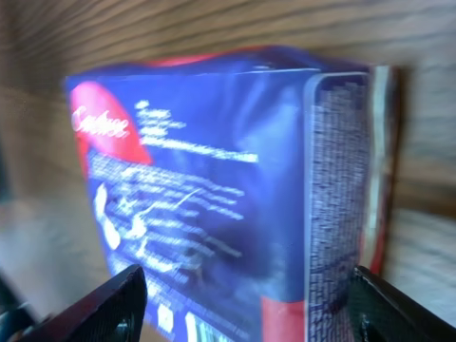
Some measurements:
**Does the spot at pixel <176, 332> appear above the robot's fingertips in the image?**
no

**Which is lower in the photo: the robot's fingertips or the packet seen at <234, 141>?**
the robot's fingertips

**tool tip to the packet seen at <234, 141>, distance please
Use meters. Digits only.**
0.045

